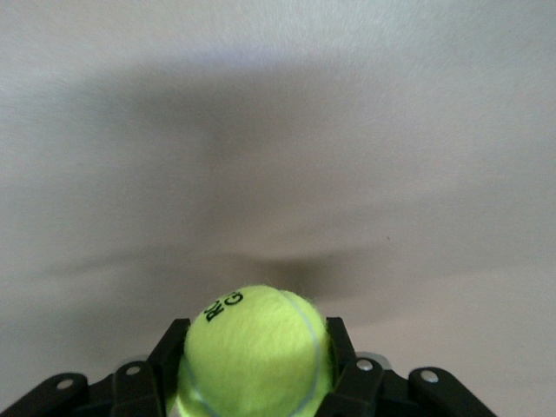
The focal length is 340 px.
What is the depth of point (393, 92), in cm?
15.1
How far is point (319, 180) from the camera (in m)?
0.168
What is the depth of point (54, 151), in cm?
16.3
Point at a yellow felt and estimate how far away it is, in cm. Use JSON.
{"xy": [255, 353], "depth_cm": 12.2}
